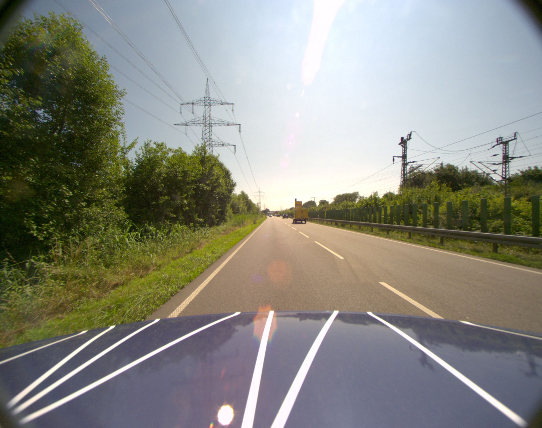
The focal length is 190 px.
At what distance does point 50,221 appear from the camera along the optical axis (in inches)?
208

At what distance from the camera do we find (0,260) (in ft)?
15.6

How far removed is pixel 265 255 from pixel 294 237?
6.12 meters

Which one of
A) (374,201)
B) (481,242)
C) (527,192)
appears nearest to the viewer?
(481,242)

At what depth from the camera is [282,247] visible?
9.53 meters

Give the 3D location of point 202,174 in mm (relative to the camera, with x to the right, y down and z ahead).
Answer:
(-5937, -3559, 16313)

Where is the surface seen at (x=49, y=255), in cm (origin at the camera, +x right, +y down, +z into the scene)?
(-622, 111, 532)

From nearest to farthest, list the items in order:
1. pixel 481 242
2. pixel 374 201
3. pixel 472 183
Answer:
pixel 481 242 → pixel 374 201 → pixel 472 183

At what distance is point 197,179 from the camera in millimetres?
14599

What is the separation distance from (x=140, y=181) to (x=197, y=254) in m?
5.37

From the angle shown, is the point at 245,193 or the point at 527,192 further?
the point at 245,193

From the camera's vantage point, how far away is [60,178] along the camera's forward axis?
5.39m

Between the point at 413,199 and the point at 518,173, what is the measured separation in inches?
1248

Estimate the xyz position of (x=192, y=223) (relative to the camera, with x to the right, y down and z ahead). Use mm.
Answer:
(-6442, 579, 15376)

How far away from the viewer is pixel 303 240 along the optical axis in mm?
11756

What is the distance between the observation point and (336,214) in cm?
2279

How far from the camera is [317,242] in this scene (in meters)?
10.7

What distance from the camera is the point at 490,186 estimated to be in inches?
1428

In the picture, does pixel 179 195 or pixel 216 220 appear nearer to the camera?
pixel 179 195

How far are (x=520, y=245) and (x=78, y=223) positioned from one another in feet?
44.7

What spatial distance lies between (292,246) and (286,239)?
2.69 m

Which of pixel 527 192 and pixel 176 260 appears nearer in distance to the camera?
pixel 176 260

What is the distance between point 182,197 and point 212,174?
16.8ft
